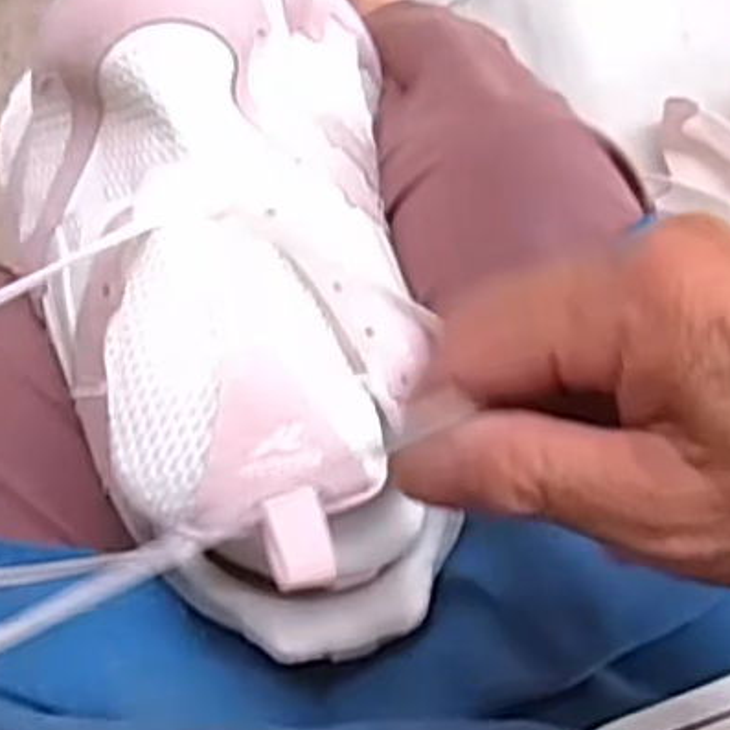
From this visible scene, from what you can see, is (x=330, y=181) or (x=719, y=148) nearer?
(x=330, y=181)

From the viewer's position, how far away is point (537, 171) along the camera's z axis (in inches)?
15.54

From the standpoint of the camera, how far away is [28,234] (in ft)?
1.286

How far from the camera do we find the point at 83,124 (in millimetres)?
373

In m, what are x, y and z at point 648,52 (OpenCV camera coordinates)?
(0.204, -0.229, 0.829)

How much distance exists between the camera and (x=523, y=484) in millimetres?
227

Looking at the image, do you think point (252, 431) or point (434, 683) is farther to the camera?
point (434, 683)

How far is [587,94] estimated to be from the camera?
2.662ft

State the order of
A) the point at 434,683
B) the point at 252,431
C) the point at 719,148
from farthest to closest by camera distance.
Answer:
the point at 719,148 → the point at 434,683 → the point at 252,431

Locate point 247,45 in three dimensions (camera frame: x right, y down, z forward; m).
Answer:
(-0.040, -0.108, 0.369)

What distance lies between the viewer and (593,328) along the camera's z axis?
21.7cm

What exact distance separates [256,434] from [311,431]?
0.055ft

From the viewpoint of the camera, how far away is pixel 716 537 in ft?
0.696

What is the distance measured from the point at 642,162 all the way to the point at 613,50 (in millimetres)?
91

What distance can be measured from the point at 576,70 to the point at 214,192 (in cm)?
52.5

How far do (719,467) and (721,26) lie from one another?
2.361 ft

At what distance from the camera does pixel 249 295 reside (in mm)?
339

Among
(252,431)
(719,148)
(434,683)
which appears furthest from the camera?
(719,148)

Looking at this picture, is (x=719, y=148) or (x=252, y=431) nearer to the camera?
(x=252, y=431)

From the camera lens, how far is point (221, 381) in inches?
12.65

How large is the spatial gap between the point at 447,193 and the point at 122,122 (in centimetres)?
11.8

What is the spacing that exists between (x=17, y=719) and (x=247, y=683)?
0.262 ft

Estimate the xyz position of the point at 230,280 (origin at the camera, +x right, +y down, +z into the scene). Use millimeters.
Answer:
(-41, -26, 338)
